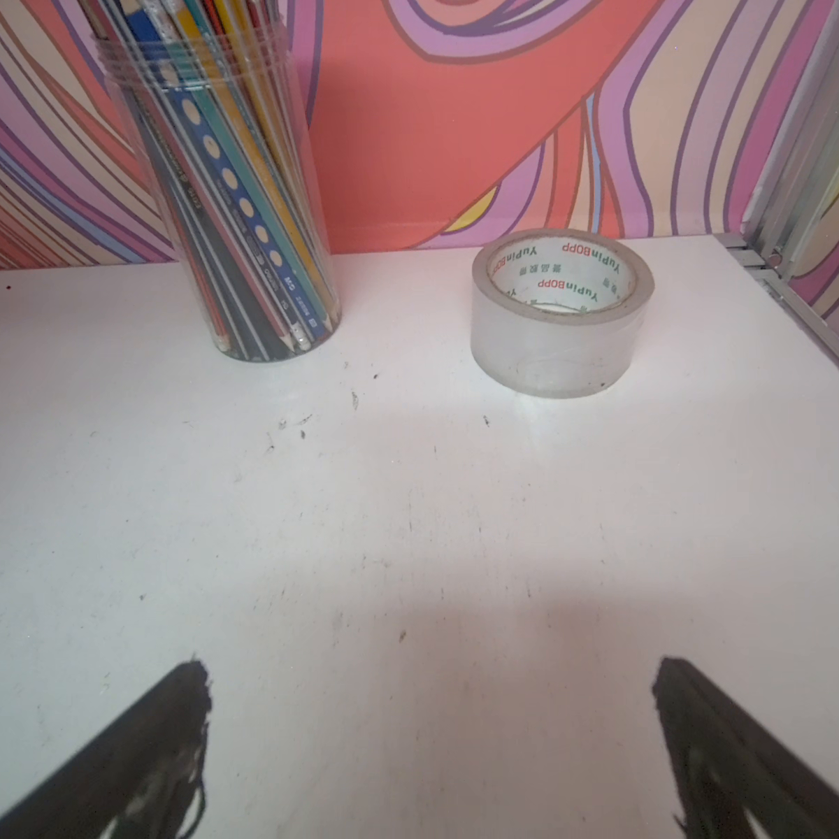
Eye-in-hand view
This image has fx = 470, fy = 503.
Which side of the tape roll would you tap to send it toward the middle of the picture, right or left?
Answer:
right
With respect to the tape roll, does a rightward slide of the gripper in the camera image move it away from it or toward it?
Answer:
toward it
